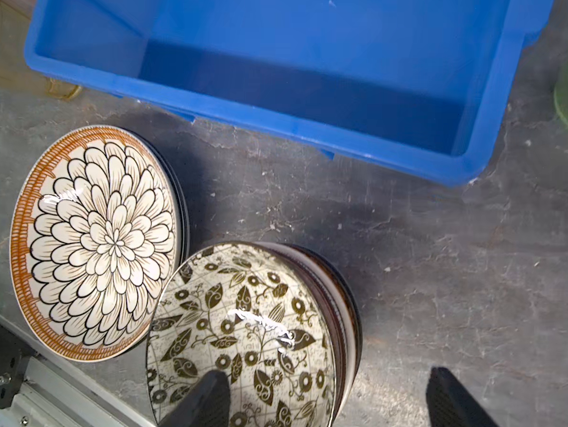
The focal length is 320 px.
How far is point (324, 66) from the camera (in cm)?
28.8
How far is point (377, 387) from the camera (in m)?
0.26
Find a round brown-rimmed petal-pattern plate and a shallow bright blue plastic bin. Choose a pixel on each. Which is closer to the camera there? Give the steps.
Round brown-rimmed petal-pattern plate: at (100, 228), depth: about 33.3 cm
Shallow bright blue plastic bin: at (344, 44), depth: about 28.4 cm
Compare the depths: 28.4 < 33.3
Answer: shallow bright blue plastic bin
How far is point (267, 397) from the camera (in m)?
0.20
